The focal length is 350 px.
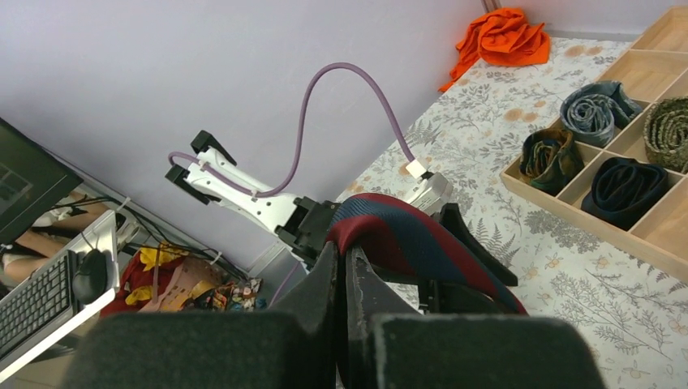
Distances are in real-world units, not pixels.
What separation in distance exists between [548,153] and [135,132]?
81.0cm

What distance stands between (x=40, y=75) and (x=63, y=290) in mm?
401

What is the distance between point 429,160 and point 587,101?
1.105ft

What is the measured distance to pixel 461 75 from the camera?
96.9 cm

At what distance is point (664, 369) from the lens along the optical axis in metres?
0.40

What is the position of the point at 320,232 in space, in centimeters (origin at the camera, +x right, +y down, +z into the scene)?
(-3.0, 3.8, 39.5)

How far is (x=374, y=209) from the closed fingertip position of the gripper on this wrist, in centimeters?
1.8

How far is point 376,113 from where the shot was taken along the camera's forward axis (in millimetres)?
966

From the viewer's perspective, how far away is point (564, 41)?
81.0 centimetres

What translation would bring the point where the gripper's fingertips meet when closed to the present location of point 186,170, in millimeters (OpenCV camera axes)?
(-237, -60, 366)

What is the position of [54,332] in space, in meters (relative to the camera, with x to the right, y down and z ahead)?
(-0.526, 0.241, 0.624)

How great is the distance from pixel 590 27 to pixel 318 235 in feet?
2.67

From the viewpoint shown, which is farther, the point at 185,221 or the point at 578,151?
the point at 185,221

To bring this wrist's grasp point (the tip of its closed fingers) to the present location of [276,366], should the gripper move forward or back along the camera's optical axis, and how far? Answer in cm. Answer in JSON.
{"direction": "back", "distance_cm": 11.8}

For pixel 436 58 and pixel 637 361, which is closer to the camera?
pixel 637 361

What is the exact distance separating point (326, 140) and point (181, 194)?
38.5 cm

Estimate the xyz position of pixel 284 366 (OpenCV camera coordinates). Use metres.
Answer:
(-0.006, 0.017, 0.034)

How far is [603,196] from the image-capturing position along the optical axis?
484 mm

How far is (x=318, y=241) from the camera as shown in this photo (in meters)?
0.40

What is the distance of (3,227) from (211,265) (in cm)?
42.3

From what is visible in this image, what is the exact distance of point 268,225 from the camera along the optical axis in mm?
476

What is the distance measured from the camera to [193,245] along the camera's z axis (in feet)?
2.93

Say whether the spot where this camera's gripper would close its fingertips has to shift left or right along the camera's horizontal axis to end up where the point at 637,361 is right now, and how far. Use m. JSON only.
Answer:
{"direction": "right", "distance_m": 0.352}

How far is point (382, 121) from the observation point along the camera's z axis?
0.99 metres

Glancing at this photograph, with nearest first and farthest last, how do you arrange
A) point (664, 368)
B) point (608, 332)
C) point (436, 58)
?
point (664, 368)
point (608, 332)
point (436, 58)

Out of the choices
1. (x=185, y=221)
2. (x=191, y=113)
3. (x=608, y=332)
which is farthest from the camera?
(x=185, y=221)

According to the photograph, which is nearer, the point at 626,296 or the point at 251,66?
the point at 626,296
